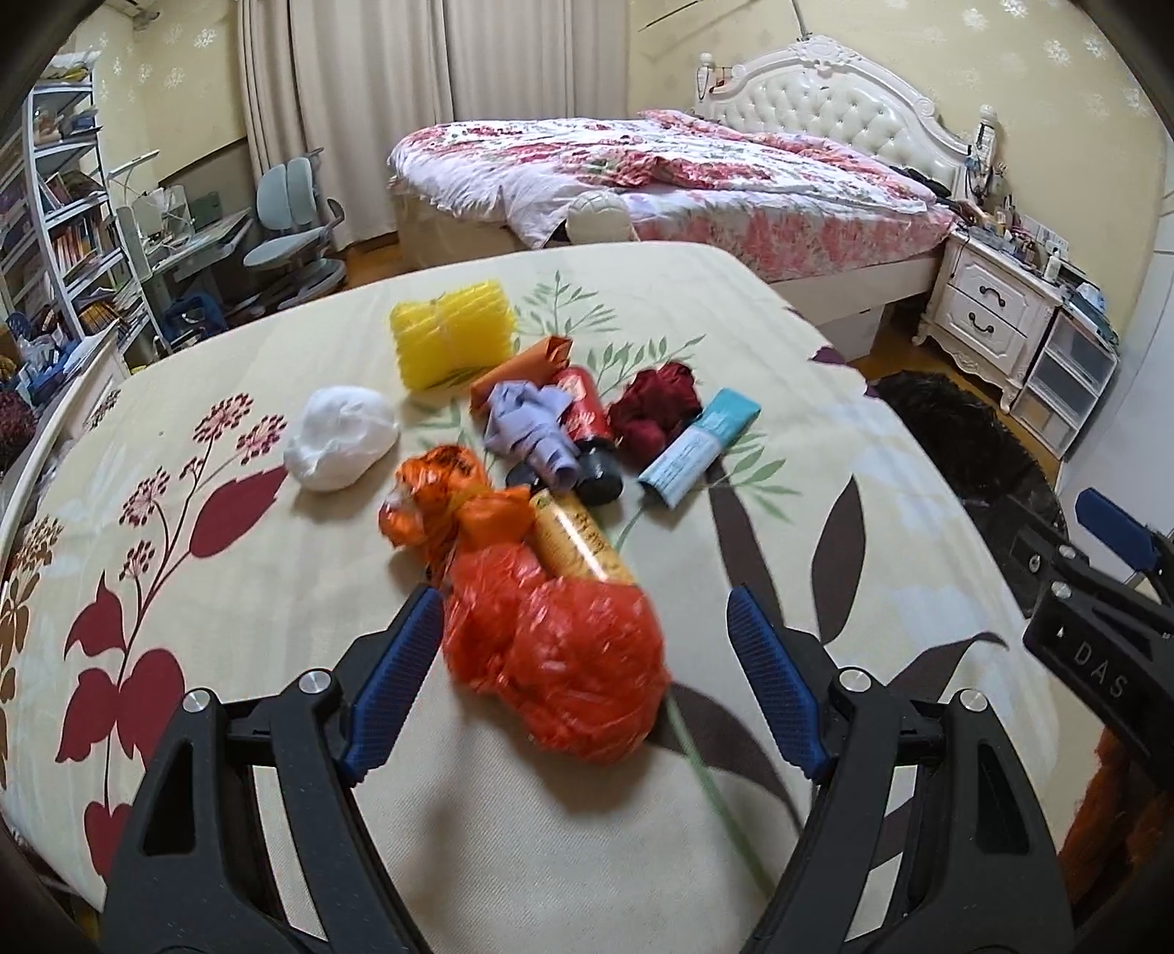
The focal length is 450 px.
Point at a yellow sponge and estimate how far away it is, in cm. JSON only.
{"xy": [452, 335], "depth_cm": 22.3}
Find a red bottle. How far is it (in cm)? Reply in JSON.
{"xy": [588, 430], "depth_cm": 18.6}
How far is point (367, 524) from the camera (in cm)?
18.0
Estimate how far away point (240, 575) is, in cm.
15.9
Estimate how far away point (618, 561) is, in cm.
14.4
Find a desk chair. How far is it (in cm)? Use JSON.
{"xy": [293, 213], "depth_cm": 169.0}
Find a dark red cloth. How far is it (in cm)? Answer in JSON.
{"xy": [657, 404], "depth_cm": 20.0}
